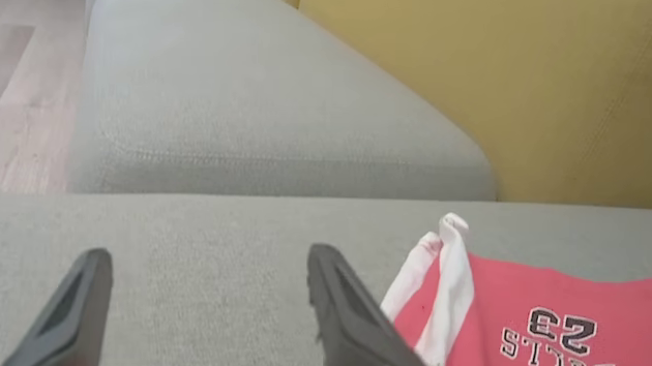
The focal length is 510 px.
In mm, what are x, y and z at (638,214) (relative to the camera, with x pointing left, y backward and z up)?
(-328, -620, -36)

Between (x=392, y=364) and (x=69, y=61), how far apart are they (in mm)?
1929

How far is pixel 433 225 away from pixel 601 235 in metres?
0.169

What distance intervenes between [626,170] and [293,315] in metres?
0.581

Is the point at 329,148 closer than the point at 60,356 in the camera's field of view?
No

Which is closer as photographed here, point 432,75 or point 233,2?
point 432,75

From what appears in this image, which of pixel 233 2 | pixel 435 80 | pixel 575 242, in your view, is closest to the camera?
pixel 575 242

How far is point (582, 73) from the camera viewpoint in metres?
0.709

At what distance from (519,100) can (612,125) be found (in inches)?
4.90

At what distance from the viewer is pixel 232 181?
1.927 feet

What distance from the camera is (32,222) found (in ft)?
1.096

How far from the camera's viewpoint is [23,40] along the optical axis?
5.905ft

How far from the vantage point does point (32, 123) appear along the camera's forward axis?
1229 mm

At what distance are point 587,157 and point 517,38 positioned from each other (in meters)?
0.198

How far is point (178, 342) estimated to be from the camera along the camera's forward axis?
0.859 feet

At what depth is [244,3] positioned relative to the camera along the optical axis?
1.282 metres

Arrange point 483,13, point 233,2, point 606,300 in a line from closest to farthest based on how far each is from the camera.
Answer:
point 606,300 < point 483,13 < point 233,2

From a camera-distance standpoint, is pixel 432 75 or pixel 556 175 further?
pixel 432 75

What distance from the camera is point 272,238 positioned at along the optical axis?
1.250ft

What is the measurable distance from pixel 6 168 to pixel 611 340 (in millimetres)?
1117

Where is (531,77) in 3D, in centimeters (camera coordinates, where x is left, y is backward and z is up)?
(-27.1, -77.3, 14.2)

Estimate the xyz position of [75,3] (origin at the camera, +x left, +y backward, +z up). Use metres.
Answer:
(1.277, -2.457, 0.940)

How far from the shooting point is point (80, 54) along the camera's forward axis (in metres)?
1.789
